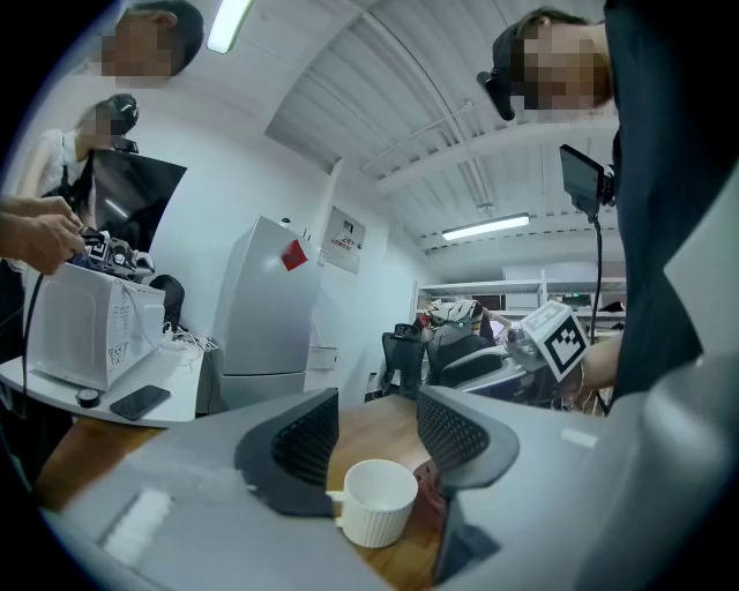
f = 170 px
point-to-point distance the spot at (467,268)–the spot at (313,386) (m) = 3.1
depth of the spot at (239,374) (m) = 0.7
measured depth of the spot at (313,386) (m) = 1.4
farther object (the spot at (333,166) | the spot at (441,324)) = spot at (333,166)
